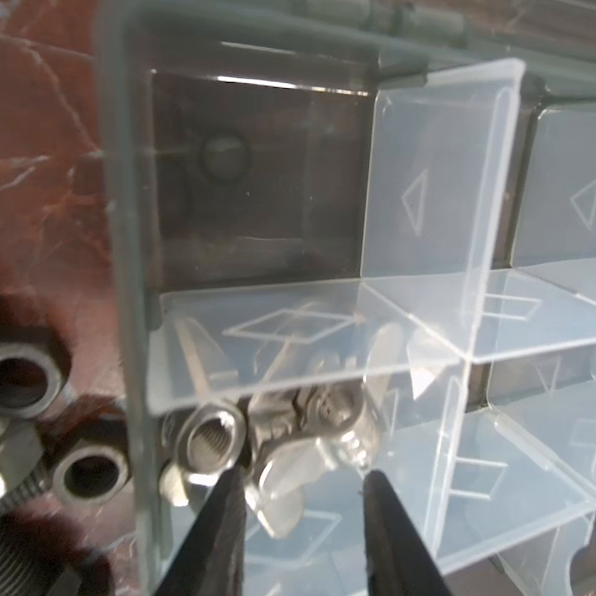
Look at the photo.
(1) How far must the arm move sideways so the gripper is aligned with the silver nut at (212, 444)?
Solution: 0.9 in left.
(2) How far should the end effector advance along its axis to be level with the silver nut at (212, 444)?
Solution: The silver nut at (212, 444): 0.5 in.
